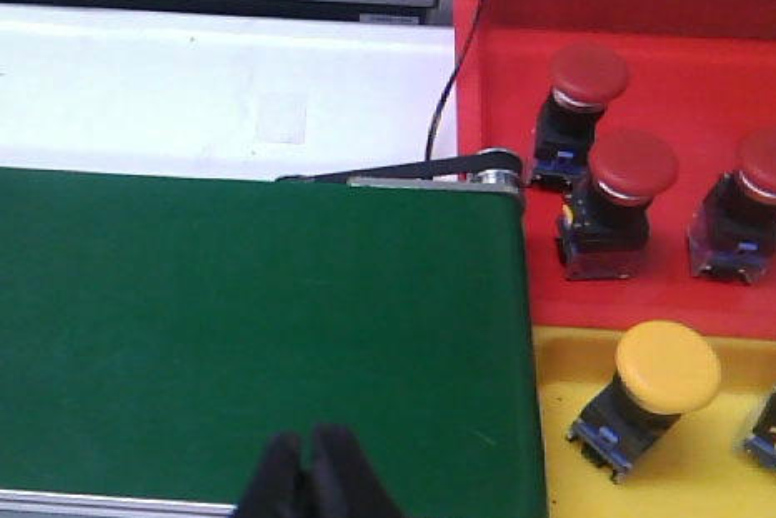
Q1. Suppose the image were accidentally flipped top-to-bottom. On which side of centre would the red button located at (590, 72) then be, left or right?
A1. Right.

Q2. Scanning this photo from top to bottom, which of the yellow button located at (666, 365) or the red button located at (590, 72) do you reach last?
A2. The yellow button.

